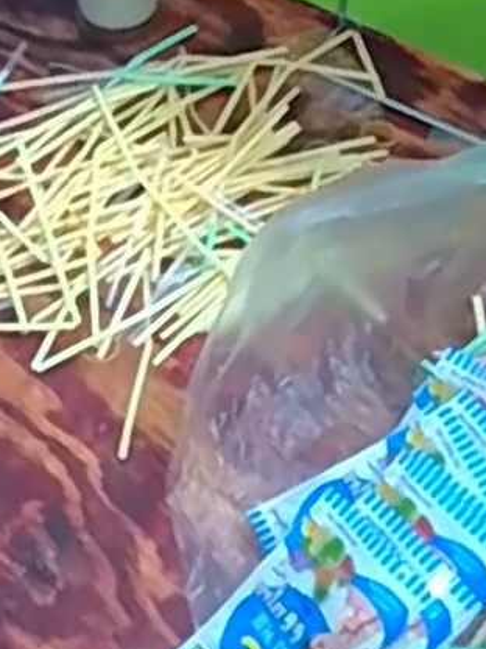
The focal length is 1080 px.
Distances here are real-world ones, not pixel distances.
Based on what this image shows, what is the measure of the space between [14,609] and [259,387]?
0.507ft

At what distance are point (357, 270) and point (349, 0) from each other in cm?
22.0

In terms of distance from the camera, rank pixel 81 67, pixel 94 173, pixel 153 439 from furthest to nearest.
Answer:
pixel 81 67, pixel 94 173, pixel 153 439

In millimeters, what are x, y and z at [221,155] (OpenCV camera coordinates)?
(-13, -98, 625)

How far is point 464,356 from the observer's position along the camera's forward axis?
547 millimetres

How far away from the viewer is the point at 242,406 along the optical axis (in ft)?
1.721

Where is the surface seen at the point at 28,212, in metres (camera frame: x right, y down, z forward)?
(-0.121, -0.063, 0.605)

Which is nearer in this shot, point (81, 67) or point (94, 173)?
point (94, 173)

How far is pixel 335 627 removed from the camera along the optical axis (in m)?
0.460

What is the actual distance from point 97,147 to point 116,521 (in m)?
0.221

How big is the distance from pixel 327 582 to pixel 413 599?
0.037m

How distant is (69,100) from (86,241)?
0.341 feet

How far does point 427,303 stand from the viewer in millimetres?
557

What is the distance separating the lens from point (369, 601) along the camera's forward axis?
1.500ft

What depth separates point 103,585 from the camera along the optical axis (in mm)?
507

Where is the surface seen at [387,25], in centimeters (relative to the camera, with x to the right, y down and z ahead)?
(9.2, -19.1, 69.6)

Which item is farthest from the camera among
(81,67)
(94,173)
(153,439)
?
(81,67)

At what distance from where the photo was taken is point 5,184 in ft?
2.042

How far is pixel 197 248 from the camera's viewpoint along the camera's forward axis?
23.50 inches

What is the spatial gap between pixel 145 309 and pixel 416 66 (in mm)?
250

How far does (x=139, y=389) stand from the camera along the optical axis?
55.6cm
